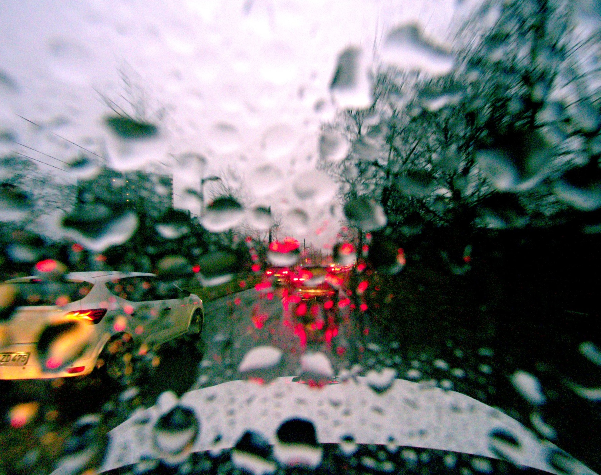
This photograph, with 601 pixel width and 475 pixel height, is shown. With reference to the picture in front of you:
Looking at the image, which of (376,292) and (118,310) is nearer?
(118,310)

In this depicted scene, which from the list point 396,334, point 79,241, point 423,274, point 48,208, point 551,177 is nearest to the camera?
point 396,334

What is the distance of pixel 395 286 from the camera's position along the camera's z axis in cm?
1282

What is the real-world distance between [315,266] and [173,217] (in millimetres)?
24673

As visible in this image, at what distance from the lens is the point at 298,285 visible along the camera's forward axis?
415 inches

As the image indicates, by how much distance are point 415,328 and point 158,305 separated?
16.2 ft

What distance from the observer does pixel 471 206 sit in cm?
1234

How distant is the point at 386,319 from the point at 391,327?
0.75 meters

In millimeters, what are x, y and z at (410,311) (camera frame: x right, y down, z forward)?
(2892, 1909, 7409)

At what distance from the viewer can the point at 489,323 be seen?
4907 mm

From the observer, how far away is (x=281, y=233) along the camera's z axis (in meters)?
41.0

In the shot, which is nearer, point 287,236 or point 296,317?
point 296,317

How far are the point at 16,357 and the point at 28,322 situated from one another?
325 mm

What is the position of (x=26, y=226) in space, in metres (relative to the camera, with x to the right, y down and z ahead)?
(-30.78, -1.08, 34.73)

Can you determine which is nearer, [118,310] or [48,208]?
[118,310]

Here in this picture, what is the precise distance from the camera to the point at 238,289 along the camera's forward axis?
1833 cm

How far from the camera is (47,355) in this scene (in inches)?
117

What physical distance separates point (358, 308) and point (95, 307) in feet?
26.9

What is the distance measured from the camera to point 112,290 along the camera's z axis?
401 cm

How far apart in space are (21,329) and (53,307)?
1.09 feet

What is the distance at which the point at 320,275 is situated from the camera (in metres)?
10.5

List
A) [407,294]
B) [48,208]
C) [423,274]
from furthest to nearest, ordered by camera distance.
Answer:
[48,208] → [423,274] → [407,294]

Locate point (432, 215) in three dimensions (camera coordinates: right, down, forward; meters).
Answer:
(8.48, -1.41, 18.67)
